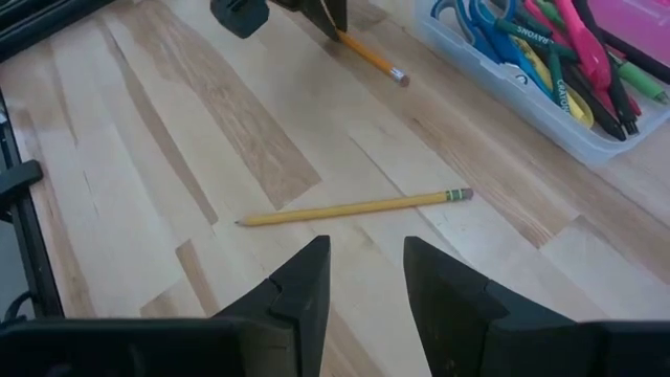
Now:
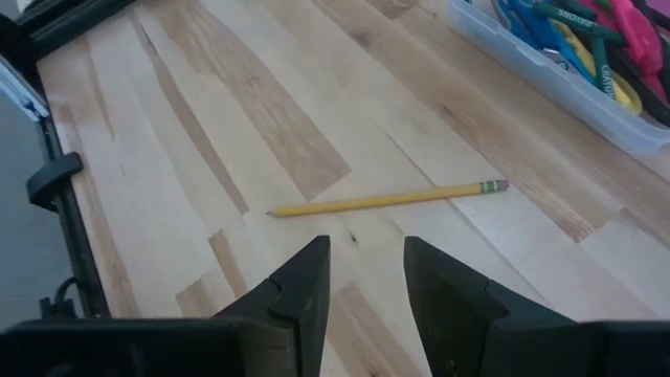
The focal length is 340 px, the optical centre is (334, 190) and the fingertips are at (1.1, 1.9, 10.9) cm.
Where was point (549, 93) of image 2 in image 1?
[510, 105]
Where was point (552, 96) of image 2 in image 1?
[513, 108]
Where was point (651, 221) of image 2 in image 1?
[606, 228]
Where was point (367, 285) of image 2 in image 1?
[338, 296]
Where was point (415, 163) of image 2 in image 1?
[384, 173]
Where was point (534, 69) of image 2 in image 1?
[496, 82]
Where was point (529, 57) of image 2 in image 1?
[491, 70]
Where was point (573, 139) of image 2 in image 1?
[533, 150]
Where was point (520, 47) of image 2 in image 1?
[483, 61]
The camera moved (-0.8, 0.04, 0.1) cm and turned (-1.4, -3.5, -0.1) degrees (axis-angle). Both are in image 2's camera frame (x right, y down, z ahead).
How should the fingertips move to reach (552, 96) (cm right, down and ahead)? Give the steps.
In image 1: (513, 108)
Lens distortion: small, but the parallax is too slight for a reliable depth
Estimated depth ≈ 27.0 cm
Right of the camera ≈ 17.5 cm
Down from the camera ≈ -7.6 cm
From the fingertips = (right, down, depth) − fingertips = (17.5, -7.6, 27.0) − (1.1, 1.9, 10.9) = (16.4, -9.5, 16.1) cm
Between the fingers? no
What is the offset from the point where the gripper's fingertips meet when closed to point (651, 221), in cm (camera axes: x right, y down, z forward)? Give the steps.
In image 1: (606, 228)
Lens distortion: small, but the parallax is too slight for a reliable depth
Estimated depth ≈ 22.7 cm
Right of the camera ≈ 21.5 cm
Down from the camera ≈ 2.1 cm
From the fingertips = (right, down, depth) − fingertips = (21.5, 2.1, 22.7) − (1.1, 1.9, 10.9) = (20.4, 0.2, 11.8) cm
Between the fingers? no
